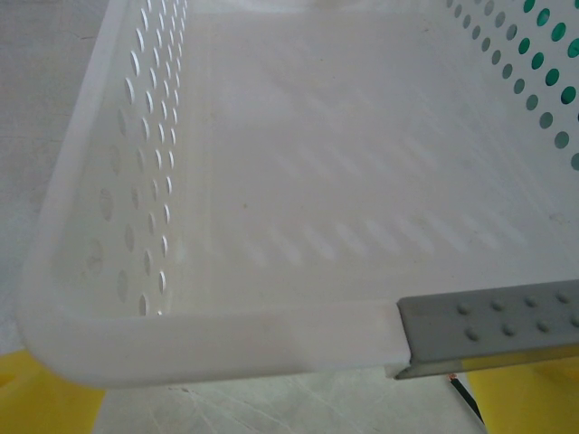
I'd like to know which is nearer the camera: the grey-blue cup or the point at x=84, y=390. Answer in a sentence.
This photo doesn't show any grey-blue cup.
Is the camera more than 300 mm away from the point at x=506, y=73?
No
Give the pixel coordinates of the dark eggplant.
I can't see the dark eggplant here.
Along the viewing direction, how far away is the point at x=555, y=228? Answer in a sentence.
It's 168 mm away.
